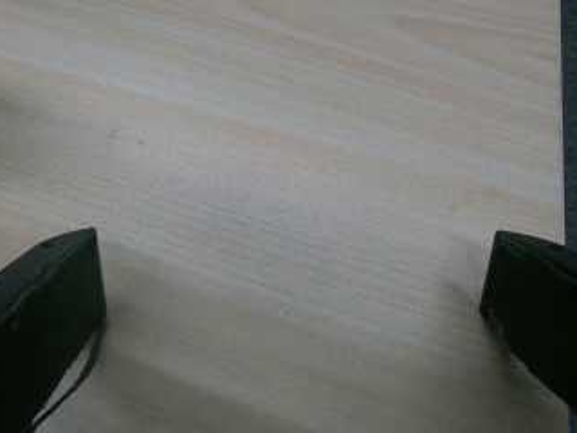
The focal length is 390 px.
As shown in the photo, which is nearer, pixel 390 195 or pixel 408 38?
pixel 390 195

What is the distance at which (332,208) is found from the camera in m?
0.121

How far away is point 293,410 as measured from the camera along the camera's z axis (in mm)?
96

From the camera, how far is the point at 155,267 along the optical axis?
0.109 metres

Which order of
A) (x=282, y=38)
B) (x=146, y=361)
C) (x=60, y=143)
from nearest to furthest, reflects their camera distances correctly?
(x=146, y=361), (x=60, y=143), (x=282, y=38)

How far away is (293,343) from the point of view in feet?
0.338

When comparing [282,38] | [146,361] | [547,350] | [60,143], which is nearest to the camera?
[547,350]

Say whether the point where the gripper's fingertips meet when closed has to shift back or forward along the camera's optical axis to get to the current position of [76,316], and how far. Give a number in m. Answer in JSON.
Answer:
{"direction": "back", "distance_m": 0.040}

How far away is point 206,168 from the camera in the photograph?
124mm

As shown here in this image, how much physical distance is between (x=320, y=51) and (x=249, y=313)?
0.100 metres

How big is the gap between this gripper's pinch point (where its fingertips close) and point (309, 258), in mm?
8

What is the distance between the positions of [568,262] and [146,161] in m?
0.111

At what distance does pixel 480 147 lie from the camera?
0.441 feet

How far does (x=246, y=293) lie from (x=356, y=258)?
0.033m

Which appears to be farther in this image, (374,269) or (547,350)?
(374,269)

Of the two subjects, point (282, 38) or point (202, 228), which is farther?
point (282, 38)

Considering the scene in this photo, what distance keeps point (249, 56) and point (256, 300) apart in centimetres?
9.1

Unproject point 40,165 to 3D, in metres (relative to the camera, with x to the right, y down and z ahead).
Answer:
(-0.080, -0.017, 0.120)

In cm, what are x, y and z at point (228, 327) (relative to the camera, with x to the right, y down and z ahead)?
(-1.6, 3.0, 10.3)

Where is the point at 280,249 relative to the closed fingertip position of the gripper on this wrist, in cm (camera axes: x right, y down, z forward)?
(-0.2, 0.3, 0.1)

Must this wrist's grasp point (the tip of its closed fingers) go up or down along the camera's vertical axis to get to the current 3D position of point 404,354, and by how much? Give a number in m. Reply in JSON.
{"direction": "down", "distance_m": 0.029}

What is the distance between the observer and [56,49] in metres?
0.140

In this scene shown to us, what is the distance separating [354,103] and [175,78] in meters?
0.064

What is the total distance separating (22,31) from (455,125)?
164 millimetres

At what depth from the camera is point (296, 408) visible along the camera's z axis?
9.6cm

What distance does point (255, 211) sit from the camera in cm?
11.8

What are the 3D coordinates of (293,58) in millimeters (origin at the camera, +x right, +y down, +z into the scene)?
(1, -58, 146)
